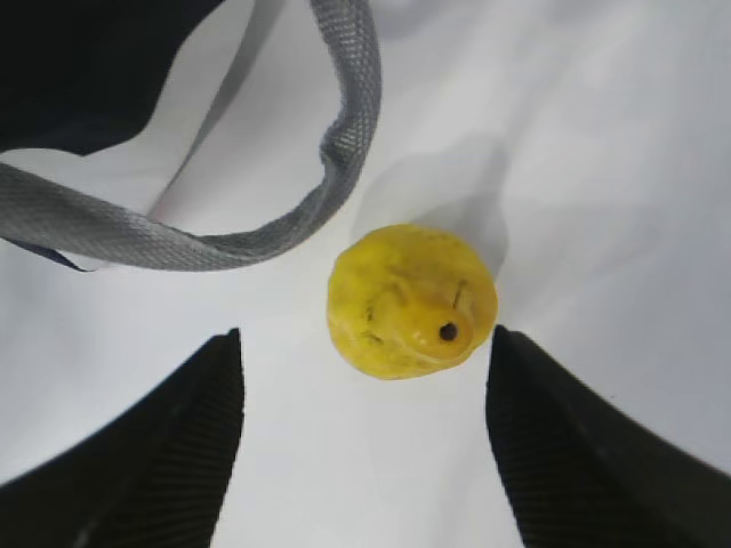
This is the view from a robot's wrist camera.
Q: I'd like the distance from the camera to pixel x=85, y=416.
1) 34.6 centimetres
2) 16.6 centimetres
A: 1)
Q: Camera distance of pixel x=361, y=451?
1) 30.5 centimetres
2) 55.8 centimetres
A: 1)
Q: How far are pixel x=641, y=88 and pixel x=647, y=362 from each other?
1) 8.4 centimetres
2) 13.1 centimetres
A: 2)
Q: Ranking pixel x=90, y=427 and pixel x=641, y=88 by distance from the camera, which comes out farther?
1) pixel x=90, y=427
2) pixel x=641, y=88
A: 1)
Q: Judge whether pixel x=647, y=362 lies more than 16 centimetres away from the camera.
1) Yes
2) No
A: 1)
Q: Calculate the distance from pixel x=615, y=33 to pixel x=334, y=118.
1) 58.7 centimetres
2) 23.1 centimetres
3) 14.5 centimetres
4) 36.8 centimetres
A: 3)
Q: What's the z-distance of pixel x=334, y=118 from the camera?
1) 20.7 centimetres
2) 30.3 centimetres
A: 2)
